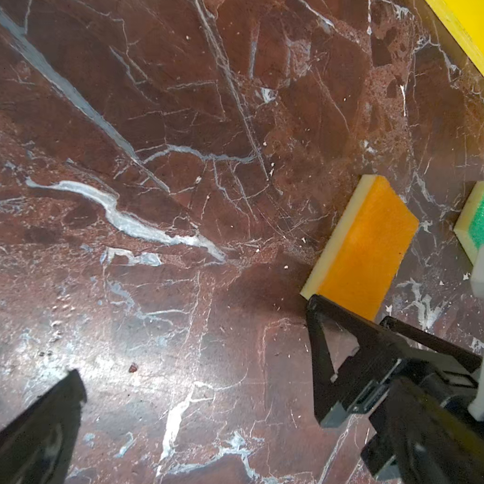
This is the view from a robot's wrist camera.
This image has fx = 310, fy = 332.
(1) What's the lateral misalignment of the orange sponge located at (357, 267) relative to the jaws (centimeters)?
Solution: right 10.4 centimeters
(2) What's the lateral misalignment of the marble located at (87, 135) relative to the jaws (centimeters)?
Solution: left 8.2 centimeters
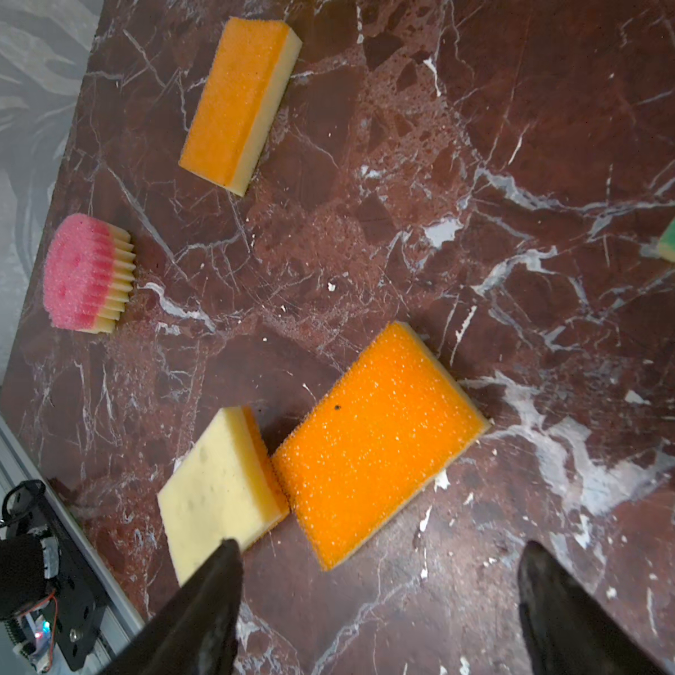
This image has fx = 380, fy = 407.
(3) What's the lateral misalignment of the pink smiley sponge located at (91, 251) relative to the jaws (centimeters)?
Solution: left 26.0 centimeters
(4) What's the lateral misalignment of the orange sponge located at (395, 423) relative to the jaws (centimeters)?
Solution: right 0.8 centimeters
